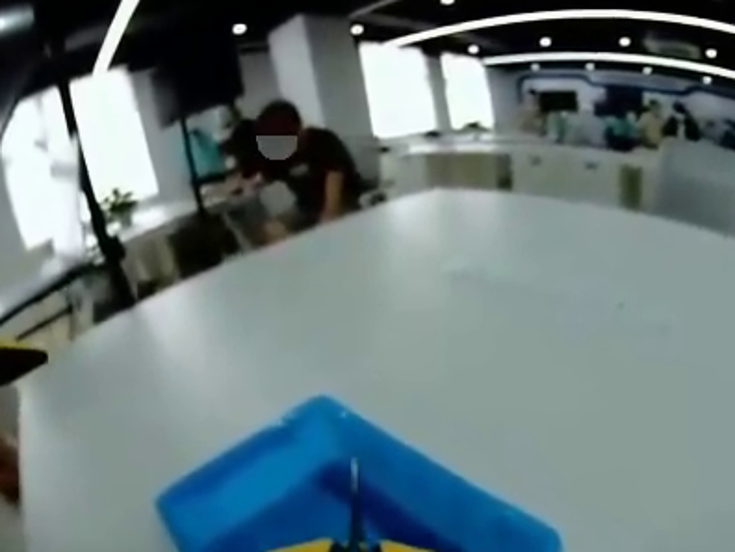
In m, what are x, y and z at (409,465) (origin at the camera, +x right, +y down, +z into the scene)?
(0.022, 0.095, 0.181)

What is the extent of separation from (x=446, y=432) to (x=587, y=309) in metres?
0.247

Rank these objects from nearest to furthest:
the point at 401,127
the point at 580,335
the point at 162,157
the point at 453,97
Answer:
1. the point at 580,335
2. the point at 162,157
3. the point at 401,127
4. the point at 453,97

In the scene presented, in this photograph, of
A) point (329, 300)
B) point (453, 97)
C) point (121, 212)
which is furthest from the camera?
point (453, 97)

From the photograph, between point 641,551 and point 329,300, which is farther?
point 329,300

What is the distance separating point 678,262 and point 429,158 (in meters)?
2.677

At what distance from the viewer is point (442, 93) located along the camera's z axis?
540.5 cm

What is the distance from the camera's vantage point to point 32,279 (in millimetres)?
656

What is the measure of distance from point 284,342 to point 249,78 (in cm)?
442.3

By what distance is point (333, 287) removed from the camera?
21.53 inches

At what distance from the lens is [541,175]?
7.753 feet

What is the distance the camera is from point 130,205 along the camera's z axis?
9.028ft

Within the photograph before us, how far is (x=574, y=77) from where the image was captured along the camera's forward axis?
442.5cm

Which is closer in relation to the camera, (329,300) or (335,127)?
(329,300)

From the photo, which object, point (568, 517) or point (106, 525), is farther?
point (106, 525)

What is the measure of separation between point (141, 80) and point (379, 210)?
12.322 ft

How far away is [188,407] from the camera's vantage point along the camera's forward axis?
32.6 cm

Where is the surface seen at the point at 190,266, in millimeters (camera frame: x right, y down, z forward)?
(-1210, -99, 2516)

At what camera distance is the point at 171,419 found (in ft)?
1.024

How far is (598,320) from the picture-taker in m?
0.367

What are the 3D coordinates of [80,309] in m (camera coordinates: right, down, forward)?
(-1.650, 0.116, 1.832)

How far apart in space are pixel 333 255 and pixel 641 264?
20.21 inches

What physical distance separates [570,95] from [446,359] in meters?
5.117
